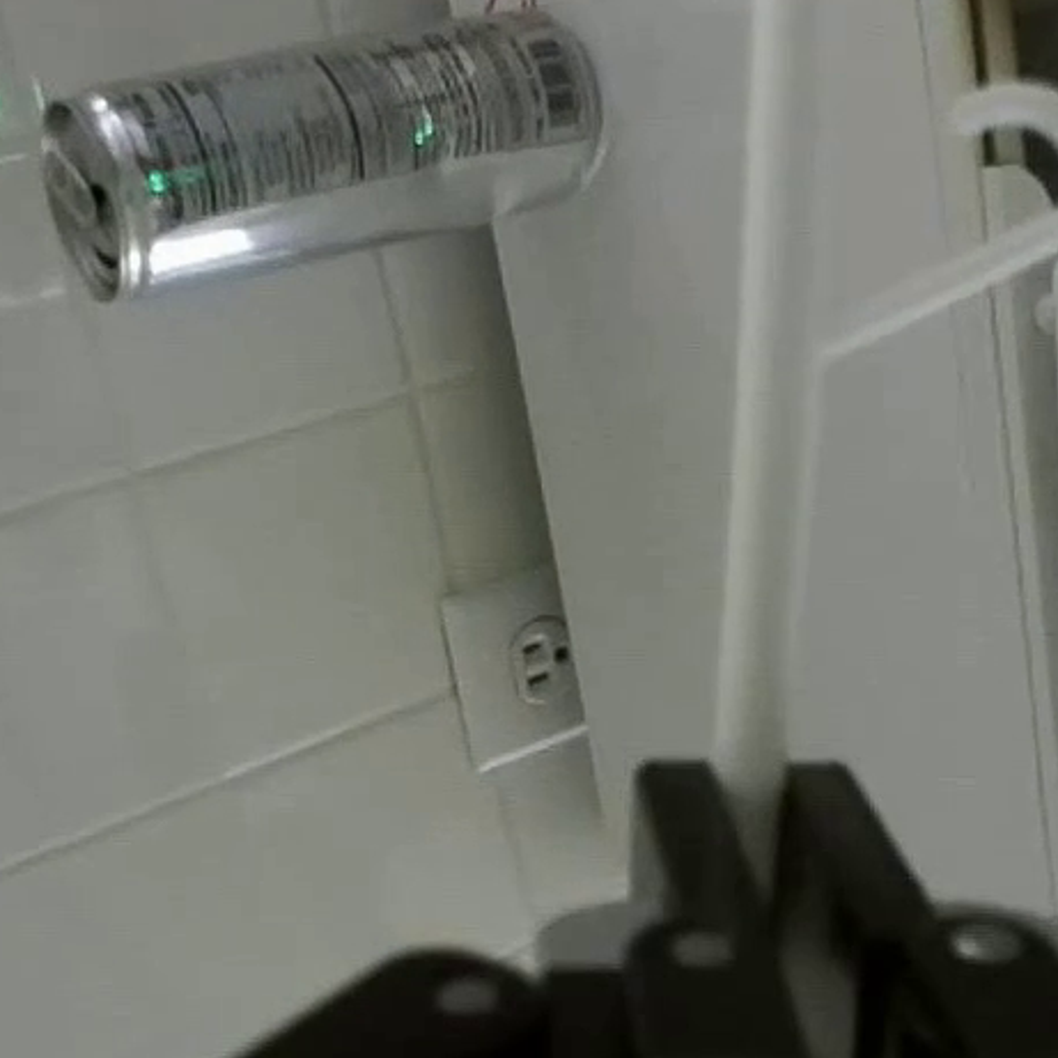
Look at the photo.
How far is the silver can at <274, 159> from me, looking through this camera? From the lens, the silver can at <274, 159> is about 454 mm away.
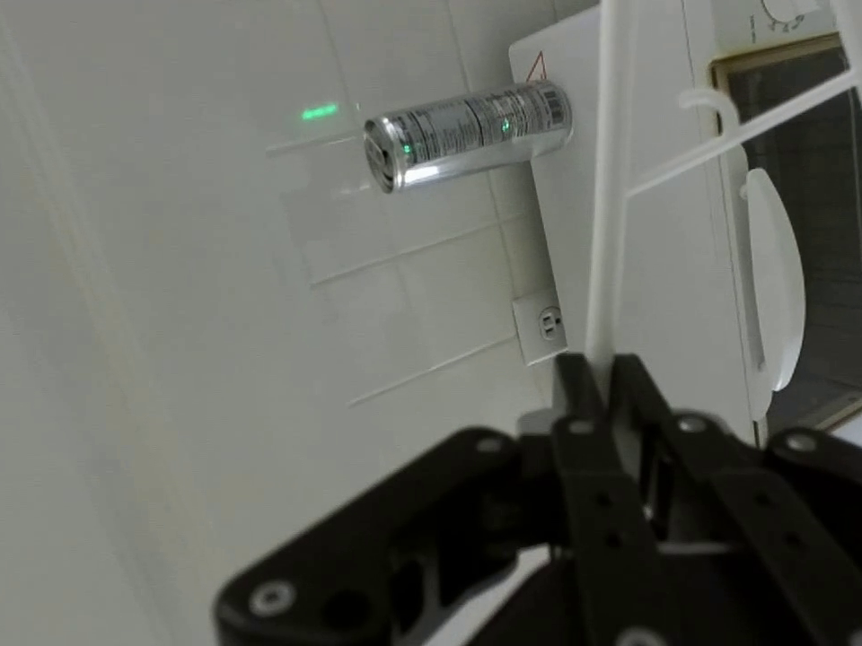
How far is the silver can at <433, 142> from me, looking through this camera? From the lens, the silver can at <433, 142> is about 471 mm away.
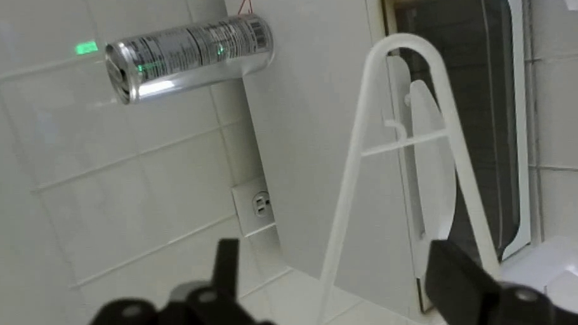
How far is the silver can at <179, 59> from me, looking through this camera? From the lens, the silver can at <179, 59> is about 420 mm away.
